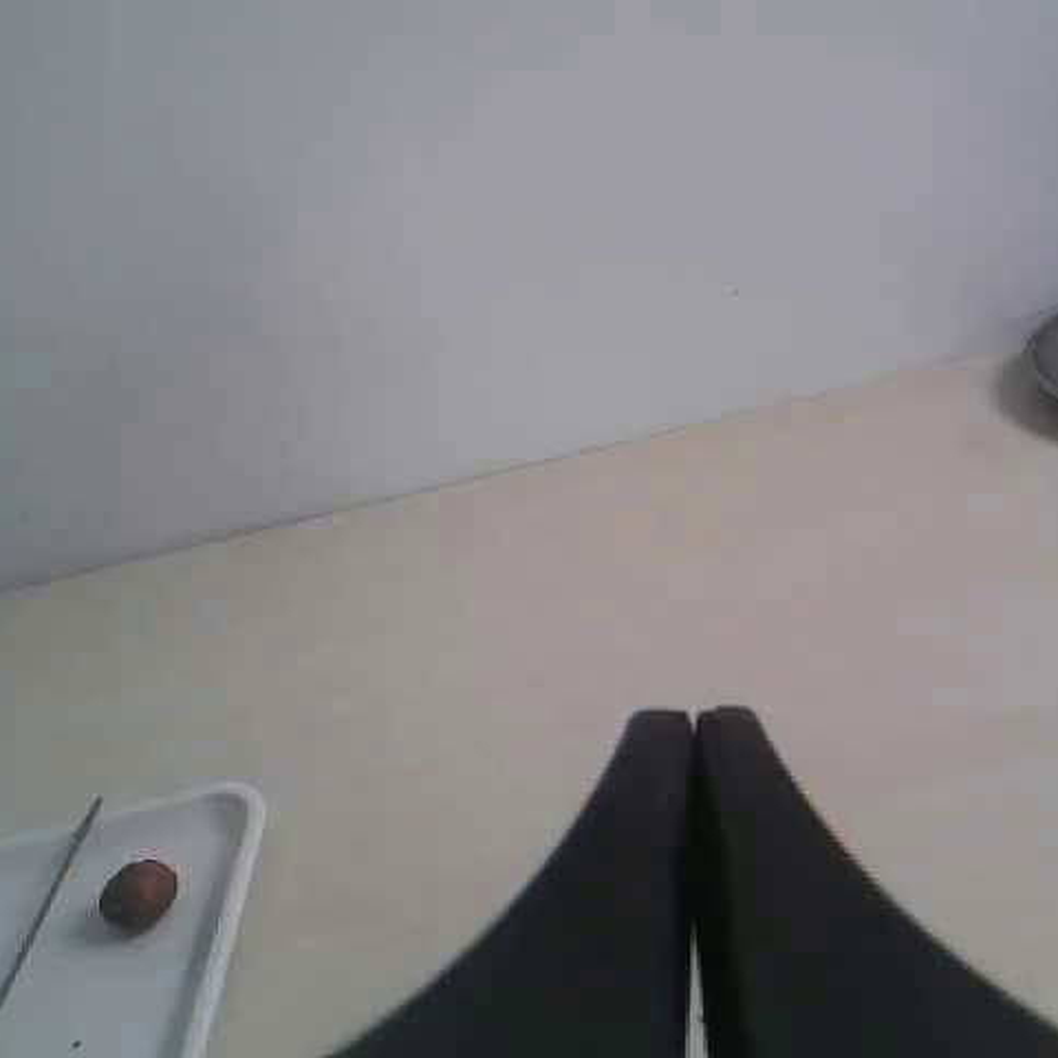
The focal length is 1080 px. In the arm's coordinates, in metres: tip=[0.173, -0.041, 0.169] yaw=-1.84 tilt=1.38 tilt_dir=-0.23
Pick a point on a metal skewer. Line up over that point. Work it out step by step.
Metal skewer: pixel (47, 904)
Spot straight below the gripper: below the picture
Gap right in the picture ≈ -0.275 m
Gap up in the picture ≈ 0.178 m
Picture right, in the arm's axes = (cos(yaw), sin(yaw)) = (cos(-1.84), sin(-1.84)) = (-0.266, -0.964)
Picture up, in the arm's axes = (-sin(yaw), cos(yaw)) = (0.964, -0.266)
Move = gap right × picture right + gap up × picture up = -0.275 × (-0.266, -0.964) + 0.178 × (0.964, -0.266) = (0.245, 0.218) m
New position = tip + move = (0.173, -0.041) + (0.245, 0.218) = (0.418, 0.177) m
Distance to move = √(0.245² + 0.218²) = 0.328 m
Lined up before the move (within 0.02 m)? 0.328 ≥ 0.02, so no
